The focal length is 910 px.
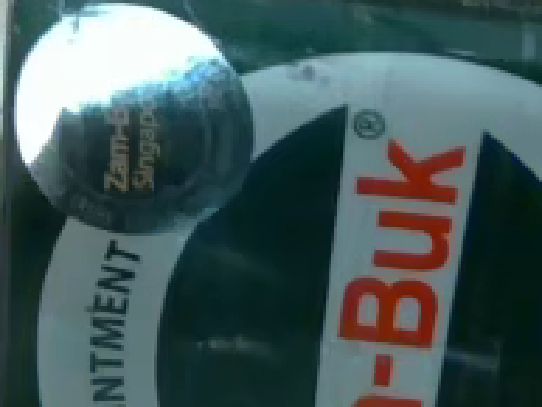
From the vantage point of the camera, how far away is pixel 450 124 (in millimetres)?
64

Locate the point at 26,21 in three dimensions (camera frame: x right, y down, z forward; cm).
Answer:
(-1.7, -1.3, 6.6)

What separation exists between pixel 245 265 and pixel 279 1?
2.0cm

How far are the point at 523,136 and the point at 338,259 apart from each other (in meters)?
0.017

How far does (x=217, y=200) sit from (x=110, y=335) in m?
0.014

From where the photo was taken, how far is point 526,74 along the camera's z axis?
62mm

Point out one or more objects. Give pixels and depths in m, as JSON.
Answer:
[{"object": "dark green Zam-Buk ointment box", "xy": [405, 279], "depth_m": 0.069}]

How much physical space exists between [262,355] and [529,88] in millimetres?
29

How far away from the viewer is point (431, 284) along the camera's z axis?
69 millimetres

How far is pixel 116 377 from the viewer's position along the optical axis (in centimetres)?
7.6

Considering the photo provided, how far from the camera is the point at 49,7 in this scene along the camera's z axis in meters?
0.065

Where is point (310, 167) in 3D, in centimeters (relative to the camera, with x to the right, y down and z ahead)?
(0.3, -0.3, 6.7)

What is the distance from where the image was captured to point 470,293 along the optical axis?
6.9cm

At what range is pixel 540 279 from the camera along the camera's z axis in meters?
0.068

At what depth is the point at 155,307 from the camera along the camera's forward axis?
7.3cm
